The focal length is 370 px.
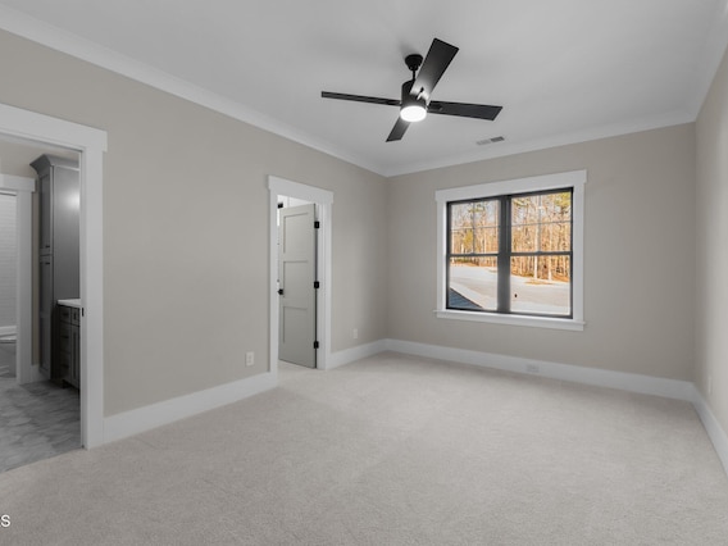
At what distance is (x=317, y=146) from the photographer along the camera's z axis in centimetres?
438

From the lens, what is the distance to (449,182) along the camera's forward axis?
4970 millimetres

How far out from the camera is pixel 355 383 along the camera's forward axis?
402cm

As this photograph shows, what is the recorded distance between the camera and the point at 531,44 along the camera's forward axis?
247cm

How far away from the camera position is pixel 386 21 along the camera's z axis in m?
2.28

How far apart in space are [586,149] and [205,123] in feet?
12.6

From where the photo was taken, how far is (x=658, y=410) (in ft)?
10.4

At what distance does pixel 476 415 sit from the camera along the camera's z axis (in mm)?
3125

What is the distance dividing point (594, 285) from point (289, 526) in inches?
146

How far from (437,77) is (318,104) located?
148 cm

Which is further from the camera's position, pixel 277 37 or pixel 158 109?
pixel 158 109

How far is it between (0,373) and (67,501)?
3611 millimetres

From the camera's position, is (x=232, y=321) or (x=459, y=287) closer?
(x=232, y=321)

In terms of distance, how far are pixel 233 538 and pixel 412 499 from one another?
0.90m

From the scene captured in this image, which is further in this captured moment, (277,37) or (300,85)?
(300,85)

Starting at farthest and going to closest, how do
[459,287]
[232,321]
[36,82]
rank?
[459,287], [232,321], [36,82]

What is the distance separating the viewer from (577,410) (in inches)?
126

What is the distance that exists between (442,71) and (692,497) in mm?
2830

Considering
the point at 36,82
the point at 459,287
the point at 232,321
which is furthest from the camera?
the point at 459,287

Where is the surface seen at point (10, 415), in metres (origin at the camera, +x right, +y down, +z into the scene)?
(-2.93, 1.19, 3.20)

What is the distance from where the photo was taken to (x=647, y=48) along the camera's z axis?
2447 mm

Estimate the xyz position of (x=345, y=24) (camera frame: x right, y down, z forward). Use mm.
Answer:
(-114, -1563, 2342)

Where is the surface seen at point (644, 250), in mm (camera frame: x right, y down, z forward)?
(2820, -226, 3620)
